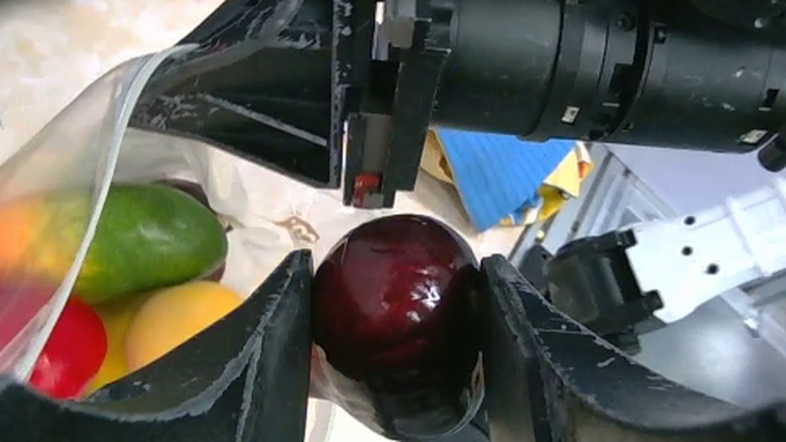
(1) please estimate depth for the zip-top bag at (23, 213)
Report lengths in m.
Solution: Its depth is about 0.21 m.
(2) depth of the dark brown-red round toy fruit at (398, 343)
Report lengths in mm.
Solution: I'd say 118 mm.
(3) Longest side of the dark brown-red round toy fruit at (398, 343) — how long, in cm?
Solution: It comes to about 4 cm.
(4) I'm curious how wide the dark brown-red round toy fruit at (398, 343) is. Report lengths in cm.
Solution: Looks like 3 cm.
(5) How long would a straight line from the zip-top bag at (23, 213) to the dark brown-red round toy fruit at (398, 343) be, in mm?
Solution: I'd say 160 mm.
